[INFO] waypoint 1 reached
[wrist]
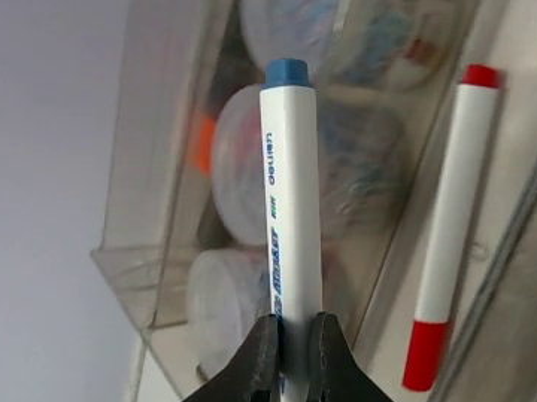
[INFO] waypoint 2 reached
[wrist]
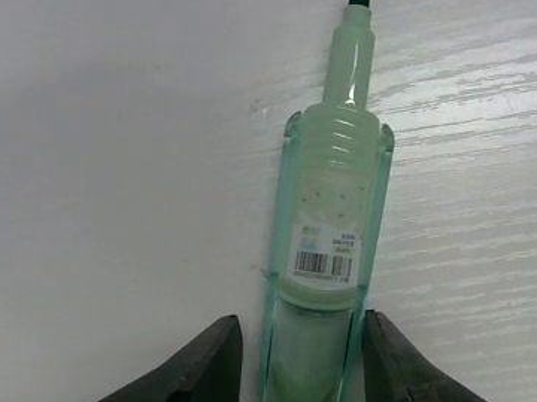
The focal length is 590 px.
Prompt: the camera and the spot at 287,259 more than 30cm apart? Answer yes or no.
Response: No

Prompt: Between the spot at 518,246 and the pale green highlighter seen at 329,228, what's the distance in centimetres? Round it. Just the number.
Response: 5

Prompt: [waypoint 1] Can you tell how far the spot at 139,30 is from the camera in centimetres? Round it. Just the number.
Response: 38

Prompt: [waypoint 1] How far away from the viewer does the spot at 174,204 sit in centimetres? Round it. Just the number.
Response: 34

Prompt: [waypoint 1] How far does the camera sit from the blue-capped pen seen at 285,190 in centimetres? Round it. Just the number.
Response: 13

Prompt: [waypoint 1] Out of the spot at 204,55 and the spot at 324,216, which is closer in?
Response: spot at 324,216

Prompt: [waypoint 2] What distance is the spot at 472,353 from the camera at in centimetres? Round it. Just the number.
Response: 14

